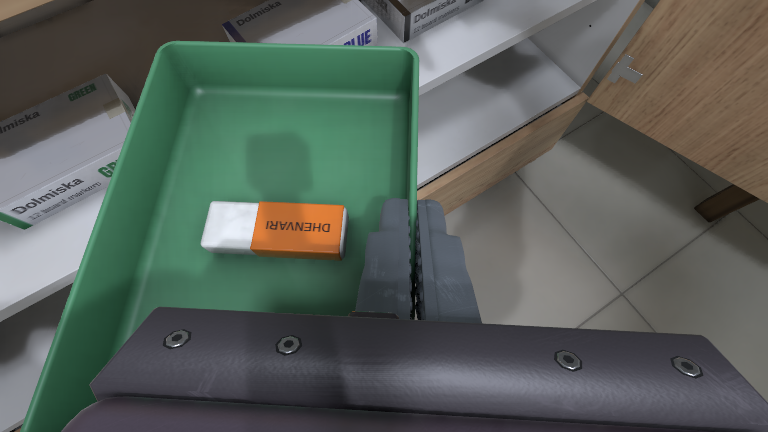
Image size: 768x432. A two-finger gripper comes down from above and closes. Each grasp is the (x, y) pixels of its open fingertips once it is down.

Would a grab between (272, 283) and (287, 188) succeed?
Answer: Yes

